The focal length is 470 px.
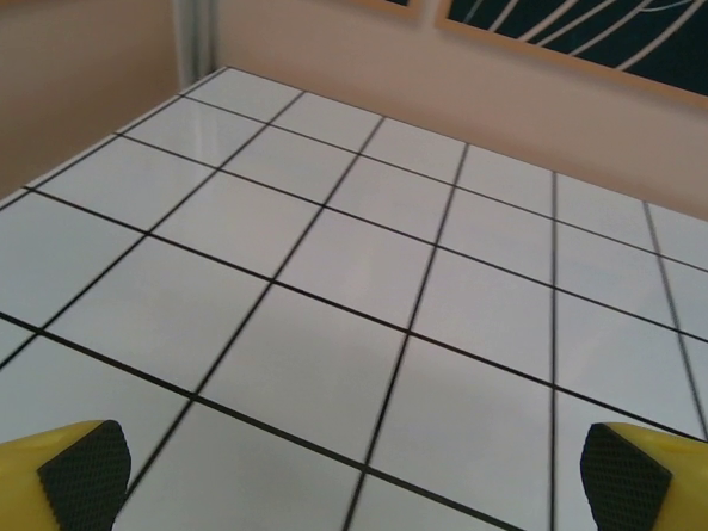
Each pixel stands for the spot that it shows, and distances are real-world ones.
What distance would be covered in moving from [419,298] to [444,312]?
0.066 ft

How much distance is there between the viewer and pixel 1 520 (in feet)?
0.204

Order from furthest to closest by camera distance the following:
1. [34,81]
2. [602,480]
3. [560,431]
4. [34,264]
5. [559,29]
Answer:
1. [559,29]
2. [34,81]
3. [34,264]
4. [560,431]
5. [602,480]

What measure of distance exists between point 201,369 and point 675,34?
19.48 inches

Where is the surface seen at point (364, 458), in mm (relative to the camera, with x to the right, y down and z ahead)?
(6, 103, 250)

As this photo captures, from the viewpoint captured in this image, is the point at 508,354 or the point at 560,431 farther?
the point at 508,354

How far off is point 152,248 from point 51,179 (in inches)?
4.56

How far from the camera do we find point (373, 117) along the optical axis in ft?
1.781

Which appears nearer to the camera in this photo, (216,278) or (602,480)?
(602,480)

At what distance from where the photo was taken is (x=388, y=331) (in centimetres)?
31.8

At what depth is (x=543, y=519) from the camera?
243 mm

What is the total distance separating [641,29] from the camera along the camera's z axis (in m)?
0.438

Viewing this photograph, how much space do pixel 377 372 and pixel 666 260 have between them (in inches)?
12.51

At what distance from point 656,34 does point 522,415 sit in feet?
1.254

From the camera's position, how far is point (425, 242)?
1.290ft

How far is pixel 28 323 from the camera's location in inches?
10.70

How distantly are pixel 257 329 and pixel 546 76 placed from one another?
1.301ft

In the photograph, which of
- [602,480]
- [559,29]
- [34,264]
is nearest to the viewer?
[602,480]

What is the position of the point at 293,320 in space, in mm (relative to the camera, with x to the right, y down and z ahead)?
(-40, 36, 310)

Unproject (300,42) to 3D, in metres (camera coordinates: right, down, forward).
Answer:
(-0.062, -0.258, 0.545)

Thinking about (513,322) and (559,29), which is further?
(559,29)

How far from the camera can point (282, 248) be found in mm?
359

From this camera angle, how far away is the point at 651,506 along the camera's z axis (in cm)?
7.4
